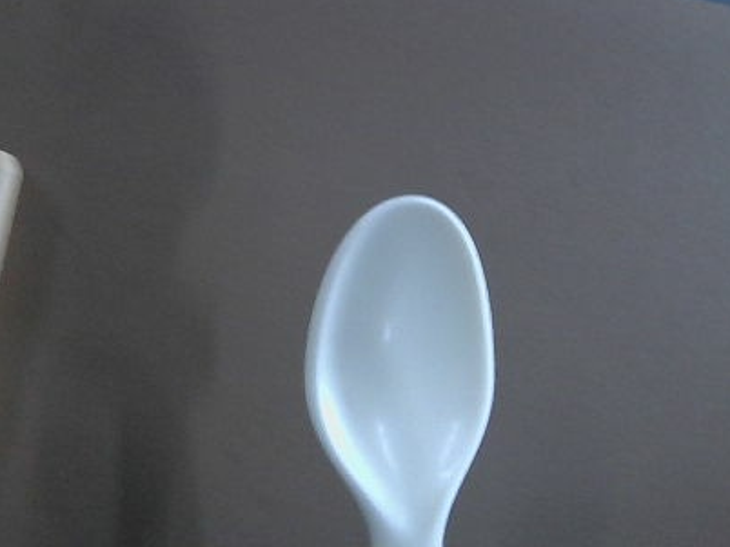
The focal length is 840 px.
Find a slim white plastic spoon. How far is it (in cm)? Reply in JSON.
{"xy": [400, 360], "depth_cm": 15.6}
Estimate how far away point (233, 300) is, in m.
0.22
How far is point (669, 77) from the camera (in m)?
0.25
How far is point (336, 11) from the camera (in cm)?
22.9
